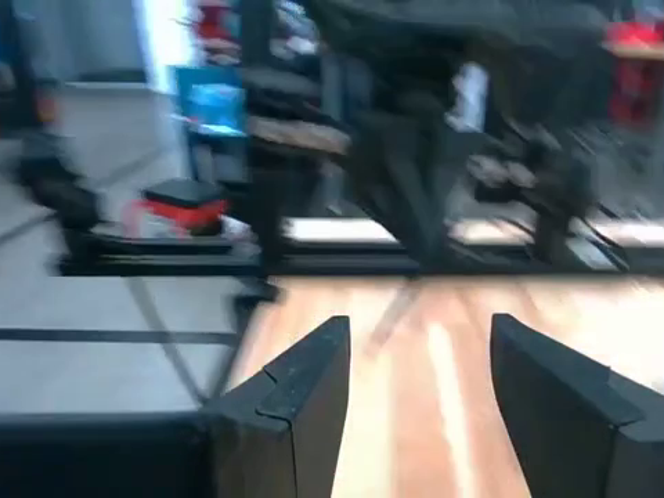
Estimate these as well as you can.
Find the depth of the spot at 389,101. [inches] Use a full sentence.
The spot at 389,101 lies at roughly 9 in from the camera.
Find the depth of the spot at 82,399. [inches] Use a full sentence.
The spot at 82,399 lies at roughly 58 in from the camera.
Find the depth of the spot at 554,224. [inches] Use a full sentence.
The spot at 554,224 lies at roughly 21 in from the camera.
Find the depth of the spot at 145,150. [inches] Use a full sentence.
The spot at 145,150 lies at roughly 148 in from the camera.
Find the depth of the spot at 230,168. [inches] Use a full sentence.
The spot at 230,168 lies at roughly 96 in from the camera.
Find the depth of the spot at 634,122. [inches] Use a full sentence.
The spot at 634,122 lies at roughly 123 in from the camera.
